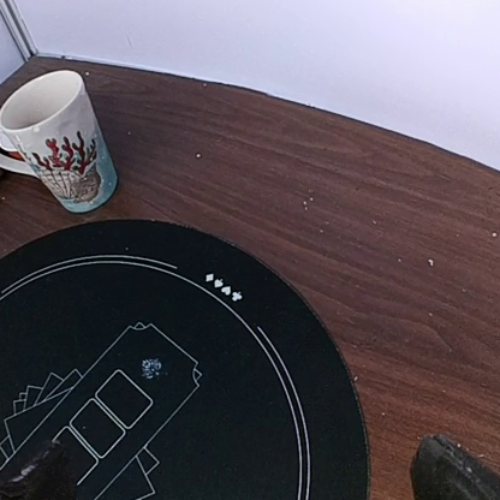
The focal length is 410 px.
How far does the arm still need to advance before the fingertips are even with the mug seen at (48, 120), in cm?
Roughly 28.1 centimeters.
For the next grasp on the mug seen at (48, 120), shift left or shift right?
Left, as far as I can tell.
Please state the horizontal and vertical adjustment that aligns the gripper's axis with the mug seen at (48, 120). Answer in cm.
Shift 17.0 centimeters to the left and 6.5 centimeters up.
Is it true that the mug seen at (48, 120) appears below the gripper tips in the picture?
No.
